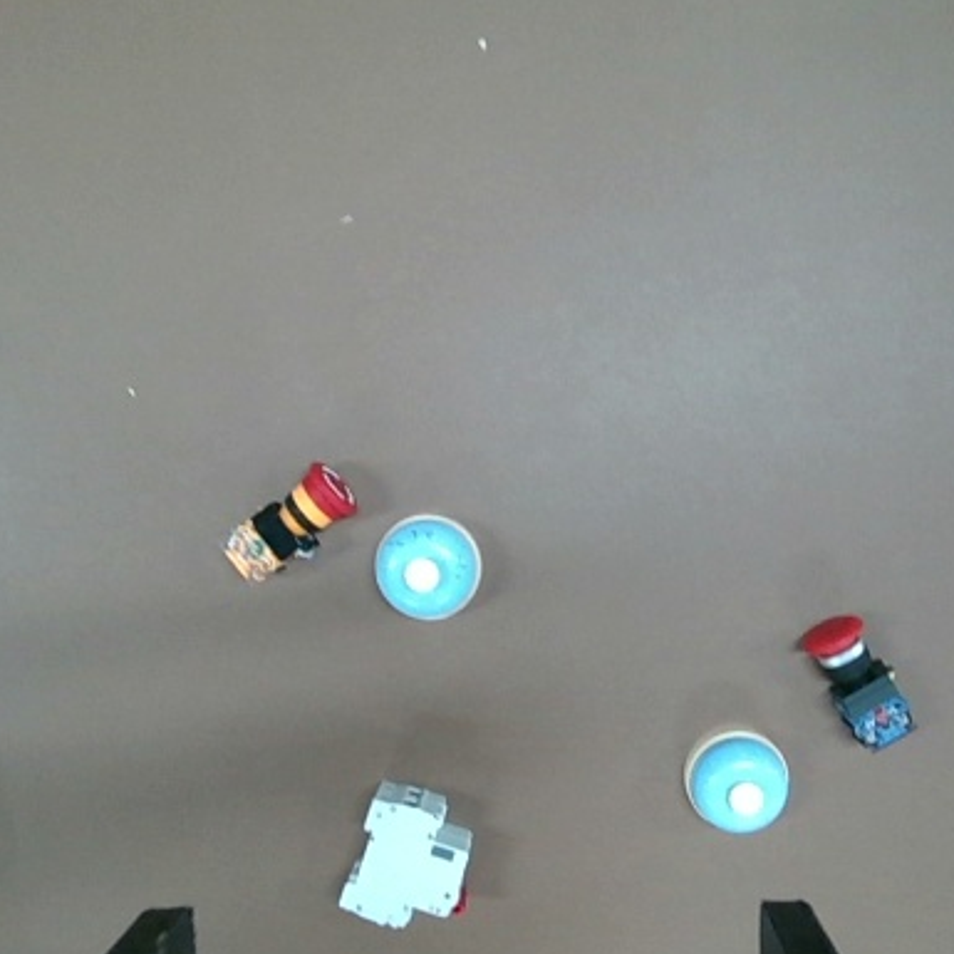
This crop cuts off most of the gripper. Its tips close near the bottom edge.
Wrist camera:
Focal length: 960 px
Quick check: fingertips to the red-capped button located at (836, 633), along the approach axis, how far in cm? Answer: approximately 40.2cm
Tell me the sideways offset of the red-capped button located at (836, 633) relative to the end effector. Measure in cm. Answer: right 18.9cm
